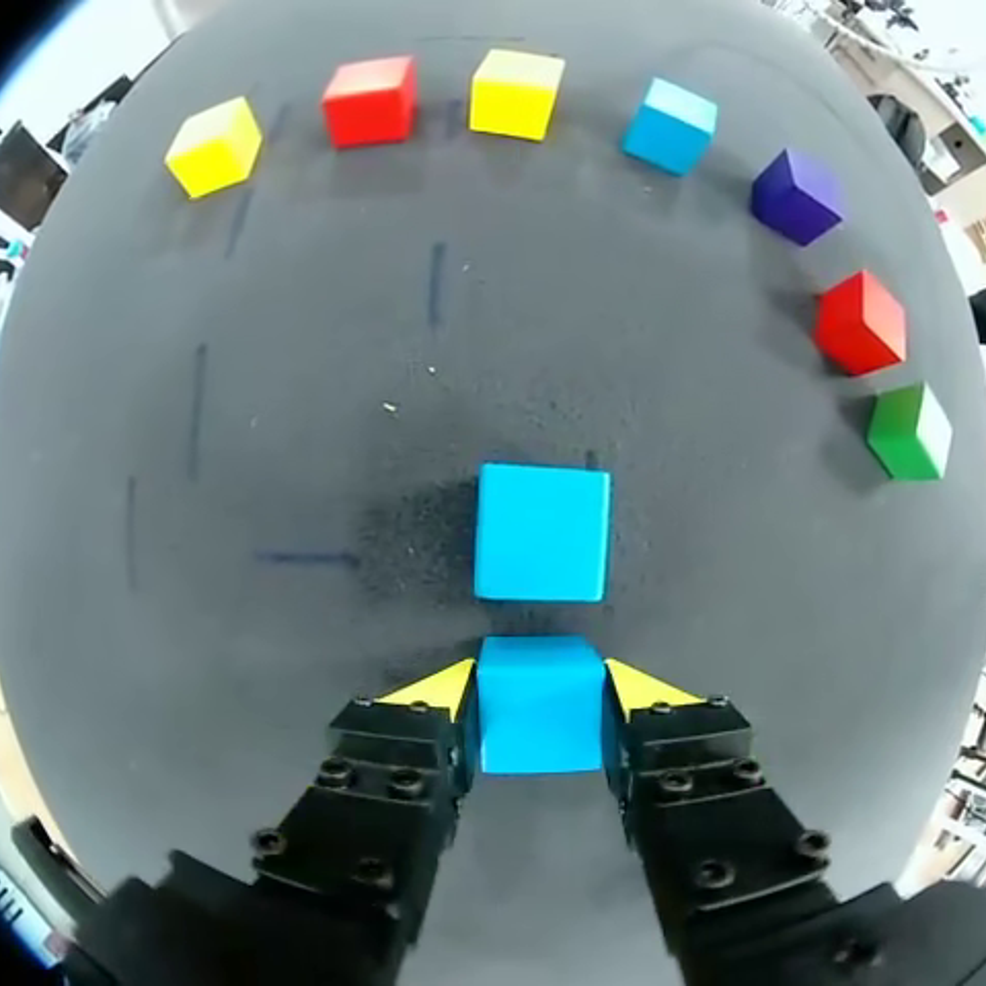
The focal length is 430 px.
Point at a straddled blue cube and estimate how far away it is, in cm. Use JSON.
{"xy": [545, 514], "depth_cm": 9.6}
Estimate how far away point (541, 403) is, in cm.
12.7
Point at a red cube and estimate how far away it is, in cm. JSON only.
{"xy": [859, 337], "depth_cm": 12.7}
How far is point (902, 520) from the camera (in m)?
0.154
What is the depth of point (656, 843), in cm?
4.8
